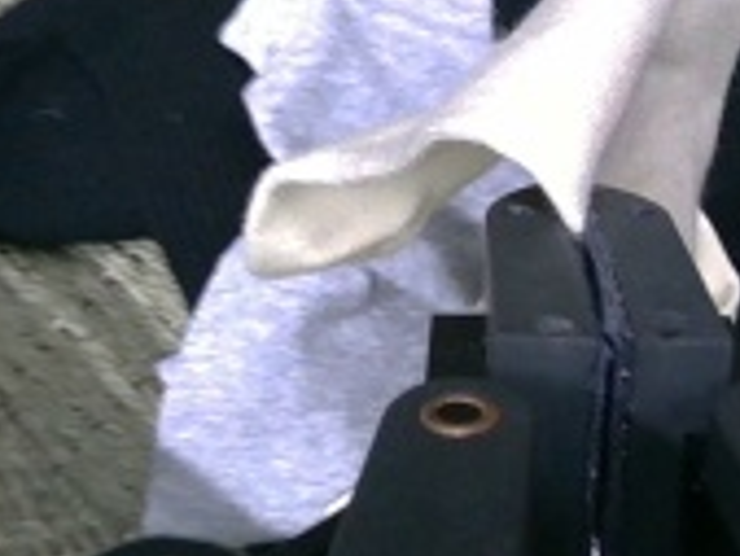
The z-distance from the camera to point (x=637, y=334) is 7.7 cm.
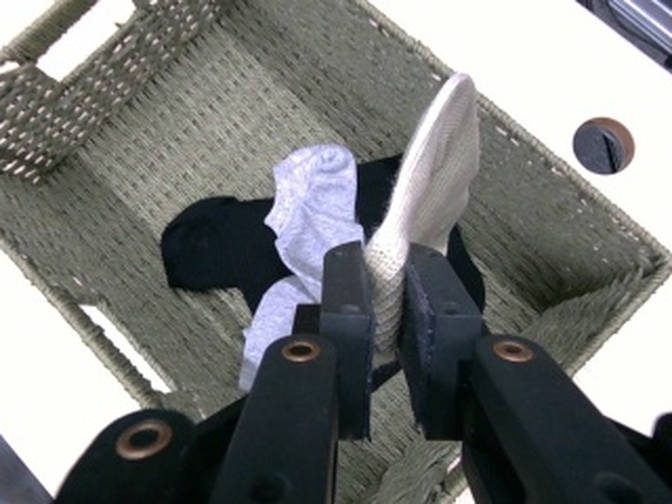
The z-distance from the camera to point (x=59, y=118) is 35.4 cm.
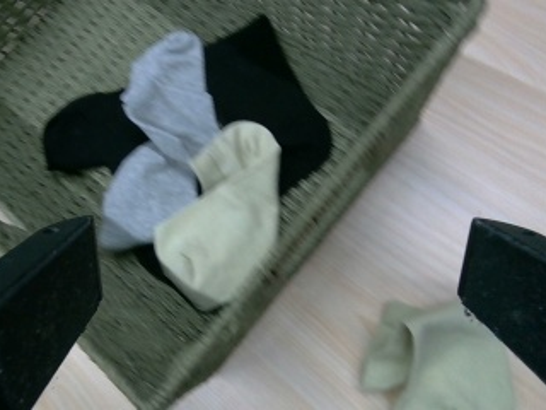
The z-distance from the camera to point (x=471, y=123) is 29.5 cm.
